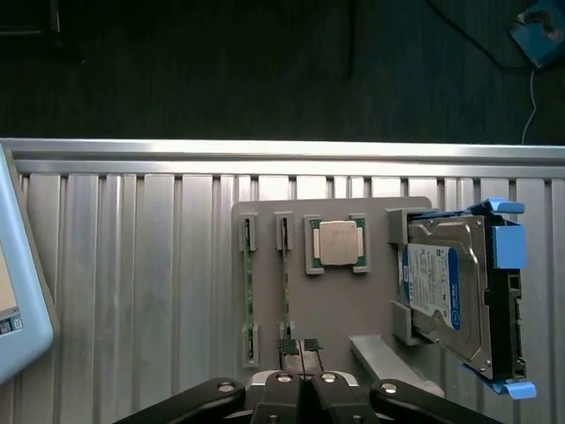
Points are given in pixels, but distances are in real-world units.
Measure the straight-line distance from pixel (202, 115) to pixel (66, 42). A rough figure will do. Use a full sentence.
Between pixel (202, 115) and pixel (66, 42), the distance is 529 millimetres.
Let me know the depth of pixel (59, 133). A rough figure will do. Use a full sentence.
Measured from the camera, pixel (59, 133) is 1154 millimetres away.
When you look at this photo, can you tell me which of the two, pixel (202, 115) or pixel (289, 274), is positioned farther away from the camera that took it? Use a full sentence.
Of pixel (202, 115) and pixel (289, 274), the more distant from the viewpoint is pixel (202, 115).
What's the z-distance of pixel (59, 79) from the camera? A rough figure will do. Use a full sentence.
The estimated depth of pixel (59, 79) from the camera is 1171 millimetres.
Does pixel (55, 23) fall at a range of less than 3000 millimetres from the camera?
yes
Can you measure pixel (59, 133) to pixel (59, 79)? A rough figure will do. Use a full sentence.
The segment joining pixel (59, 133) and pixel (59, 79) has a length of 189 millimetres.
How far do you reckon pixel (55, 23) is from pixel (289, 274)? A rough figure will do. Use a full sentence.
Measured in 3D, the distance from pixel (55, 23) to pixel (289, 274) is 1278 millimetres.
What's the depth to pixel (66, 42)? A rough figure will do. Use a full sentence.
The distance from the camera to pixel (66, 42) comes out to 1178 millimetres.
